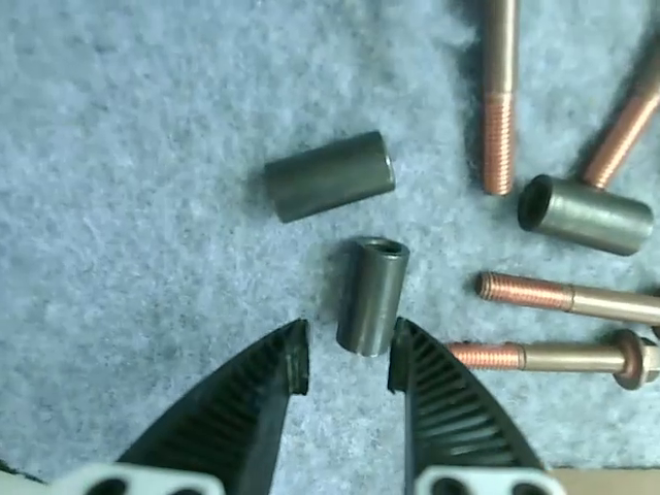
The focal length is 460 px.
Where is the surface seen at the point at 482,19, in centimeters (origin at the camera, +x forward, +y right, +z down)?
(12.8, 3.8, -6.2)

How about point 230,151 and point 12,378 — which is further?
point 12,378

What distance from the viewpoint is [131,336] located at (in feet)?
0.503

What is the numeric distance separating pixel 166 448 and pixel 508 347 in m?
0.117

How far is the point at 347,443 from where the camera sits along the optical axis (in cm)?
17.4

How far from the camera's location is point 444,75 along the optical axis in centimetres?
13.2

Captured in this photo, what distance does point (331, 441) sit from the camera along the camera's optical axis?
173mm

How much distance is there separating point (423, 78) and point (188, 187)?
7.5 cm

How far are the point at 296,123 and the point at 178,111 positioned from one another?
3.3 cm

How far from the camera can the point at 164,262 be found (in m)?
0.146

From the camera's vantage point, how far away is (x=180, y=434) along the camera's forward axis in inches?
3.35

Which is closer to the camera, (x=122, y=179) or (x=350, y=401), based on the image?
(x=122, y=179)

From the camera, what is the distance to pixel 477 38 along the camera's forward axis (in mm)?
129

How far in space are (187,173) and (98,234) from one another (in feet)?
0.110

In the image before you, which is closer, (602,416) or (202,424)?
(202,424)

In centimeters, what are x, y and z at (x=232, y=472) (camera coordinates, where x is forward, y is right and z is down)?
(7.7, -1.8, 3.7)

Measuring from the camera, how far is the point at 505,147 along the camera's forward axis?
0.134 metres
